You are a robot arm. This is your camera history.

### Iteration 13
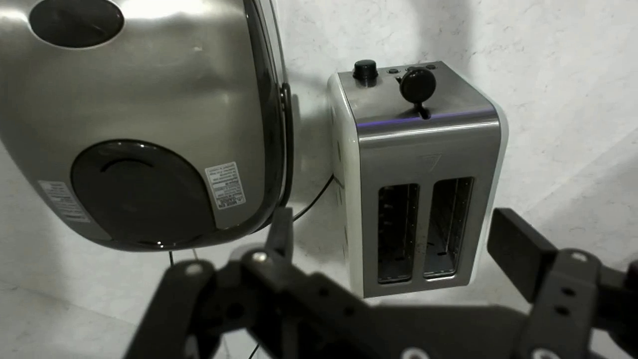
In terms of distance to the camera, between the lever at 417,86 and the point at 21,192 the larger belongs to the point at 21,192.
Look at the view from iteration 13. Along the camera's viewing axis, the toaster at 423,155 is 13.0 inches out.
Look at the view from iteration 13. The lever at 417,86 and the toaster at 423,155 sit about 2.4 inches from each other.

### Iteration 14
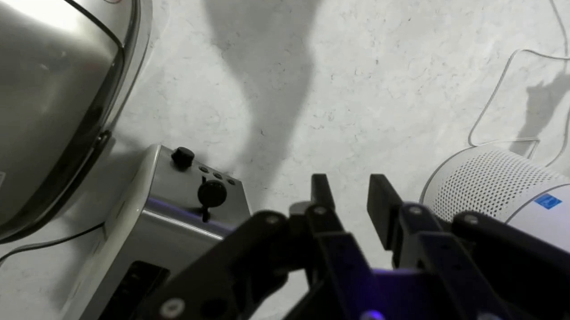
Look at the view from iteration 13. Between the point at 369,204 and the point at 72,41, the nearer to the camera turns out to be the point at 72,41.
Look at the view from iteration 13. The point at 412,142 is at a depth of 12.7 inches.

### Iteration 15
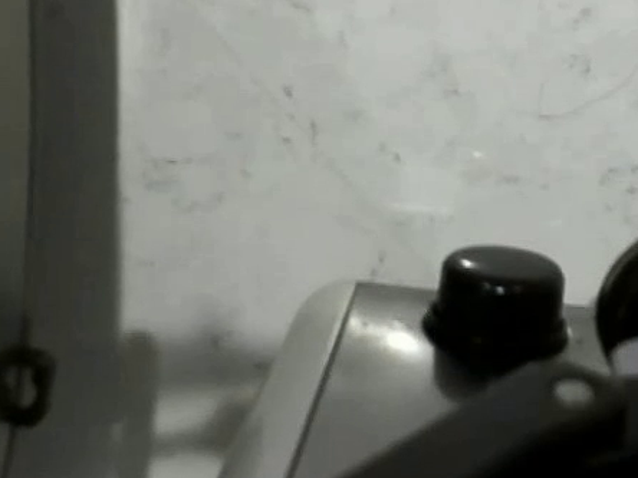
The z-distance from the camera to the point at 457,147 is 9.9 inches.
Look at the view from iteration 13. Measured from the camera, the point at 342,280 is 27.2 inches away.
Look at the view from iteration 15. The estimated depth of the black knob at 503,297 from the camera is 7.7 inches.

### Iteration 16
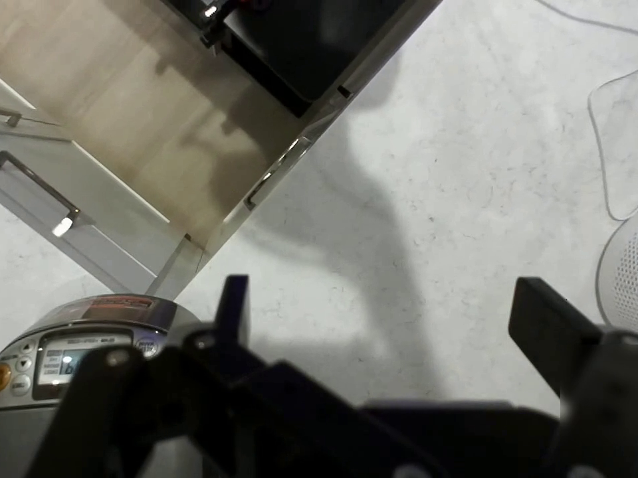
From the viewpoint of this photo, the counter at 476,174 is 26.0 inches away.
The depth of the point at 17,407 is 16.3 inches.
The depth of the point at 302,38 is 44.1 inches.
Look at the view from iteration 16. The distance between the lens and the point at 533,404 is 28.7 inches.
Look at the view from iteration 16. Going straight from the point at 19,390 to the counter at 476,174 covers 22.7 inches.
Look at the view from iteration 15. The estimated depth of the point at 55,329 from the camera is 11.2 inches.
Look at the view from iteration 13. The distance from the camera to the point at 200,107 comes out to 10.6 inches.
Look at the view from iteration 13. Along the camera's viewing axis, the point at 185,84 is 10.2 inches out.
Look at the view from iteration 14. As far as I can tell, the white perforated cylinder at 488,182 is 21.1 inches from the camera.
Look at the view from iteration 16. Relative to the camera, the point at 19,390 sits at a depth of 16.5 inches.
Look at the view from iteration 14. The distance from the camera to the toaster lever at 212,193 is 14.2 inches.
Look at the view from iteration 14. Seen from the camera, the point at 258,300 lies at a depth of 4.5 inches.
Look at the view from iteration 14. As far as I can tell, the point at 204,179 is 17.4 inches from the camera.
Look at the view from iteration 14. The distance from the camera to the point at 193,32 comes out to 17.0 inches.
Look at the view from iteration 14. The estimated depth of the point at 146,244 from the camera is 12.9 inches.
